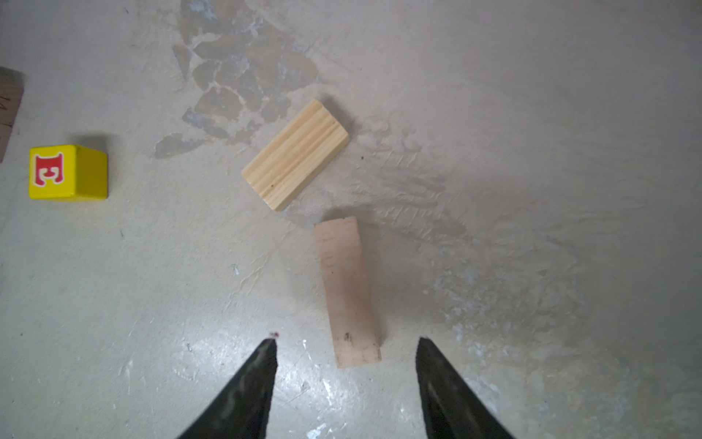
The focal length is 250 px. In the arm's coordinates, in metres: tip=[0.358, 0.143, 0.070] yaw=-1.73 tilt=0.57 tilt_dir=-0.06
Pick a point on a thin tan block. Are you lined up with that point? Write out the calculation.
Thin tan block: at (347, 292)
Where the gripper would land: (349, 322)
Gap right in the image: about 0.000 m
Gap up in the image: about 0.014 m
Image right, in the arm's axes = (cos(yaw), sin(yaw)) = (cos(-1.73), sin(-1.73)) = (-0.159, -0.987)
Image up, in the arm's axes = (-sin(yaw), cos(yaw)) = (0.987, -0.159)
Move = gap right * image right + gap up * image up = 0.000 * (-0.159, -0.987) + 0.014 * (0.987, -0.159) = (0.014, -0.002) m
New position = tip + move = (0.358, 0.143) + (0.014, -0.002) = (0.372, 0.141) m
Length of the move = sqrt(0.014^2 + (-0.002)^2) = 0.014 m
Lined up (within 0.02 m)? 0.014 < 0.02, so yes
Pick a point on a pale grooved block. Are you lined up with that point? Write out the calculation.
Pale grooved block: at (295, 154)
Where the gripper would land: (349, 322)
Gap right in the image: about -0.029 m
Gap up in the image: about 0.087 m
Image right, in the arm's axes = (cos(yaw), sin(yaw)) = (cos(-1.73), sin(-1.73)) = (-0.159, -0.987)
Image up, in the arm's axes = (-sin(yaw), cos(yaw)) = (0.987, -0.159)
Move = gap right * image right + gap up * image up = -0.029 * (-0.159, -0.987) + 0.087 * (0.987, -0.159) = (0.090, 0.015) m
New position = tip + move = (0.358, 0.143) + (0.090, 0.015) = (0.448, 0.158) m
Length of the move = sqrt(0.090^2 + 0.015^2) = 0.091 m
Lined up (within 0.02 m)? 0.091 >= 0.02, so no
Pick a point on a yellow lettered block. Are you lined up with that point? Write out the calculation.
Yellow lettered block: at (66, 173)
Where the gripper would land: (349, 322)
Gap right in the image: about -0.161 m
Gap up in the image: about 0.078 m
Image right, in the arm's axes = (cos(yaw), sin(yaw)) = (cos(-1.73), sin(-1.73)) = (-0.159, -0.987)
Image up, in the arm's axes = (-sin(yaw), cos(yaw)) = (0.987, -0.159)
Move = gap right * image right + gap up * image up = -0.161 * (-0.159, -0.987) + 0.078 * (0.987, -0.159) = (0.103, 0.147) m
New position = tip + move = (0.358, 0.143) + (0.103, 0.147) = (0.461, 0.290) m
Length of the move = sqrt(0.103^2 + 0.147^2) = 0.179 m
Lined up (within 0.02 m)? 0.179 >= 0.02, so no
